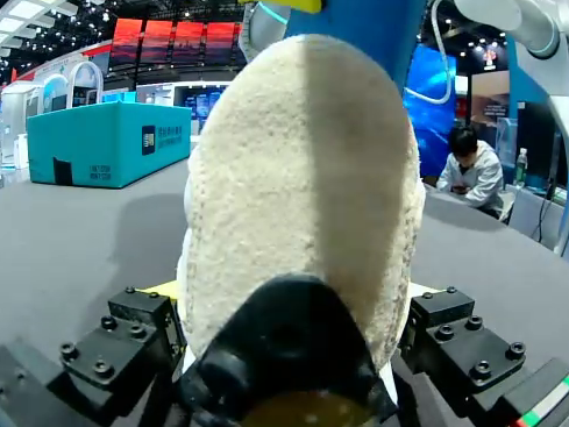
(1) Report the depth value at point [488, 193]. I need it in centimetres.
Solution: about 115.0 cm
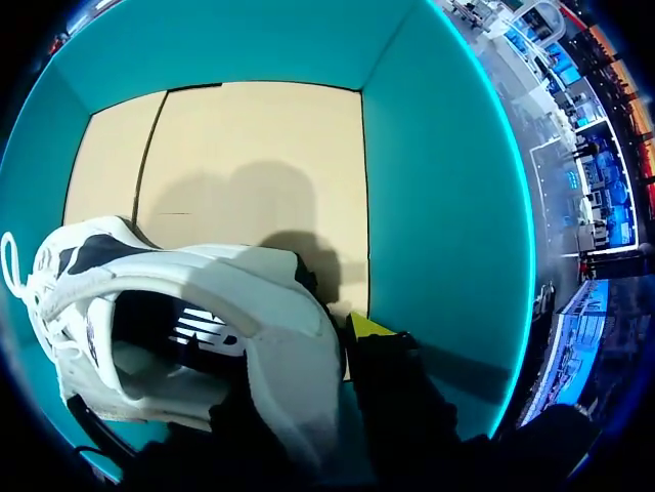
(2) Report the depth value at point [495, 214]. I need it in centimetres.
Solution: about 6.4 cm
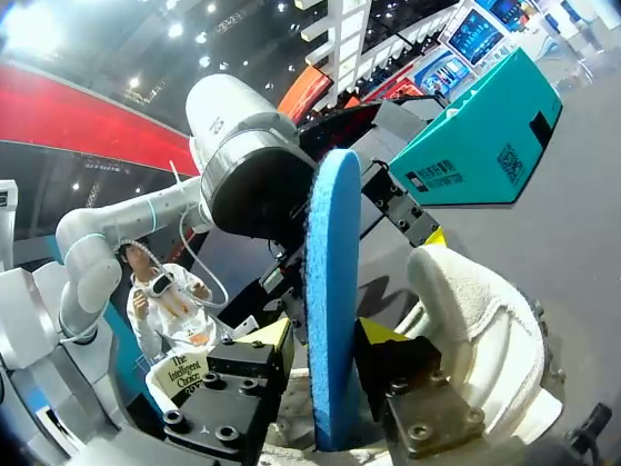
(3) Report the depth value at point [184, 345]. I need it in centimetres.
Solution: about 97.2 cm
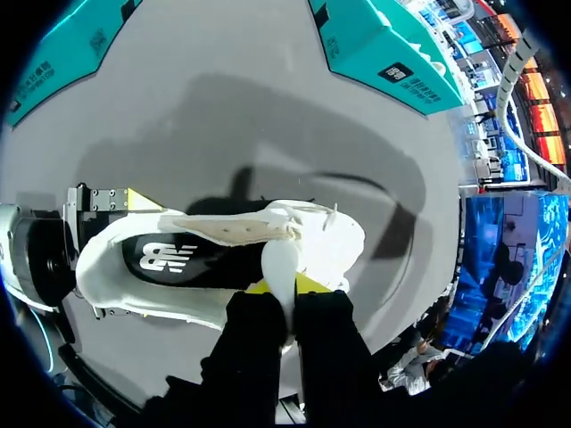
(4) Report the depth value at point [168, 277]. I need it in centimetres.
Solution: about 14.4 cm
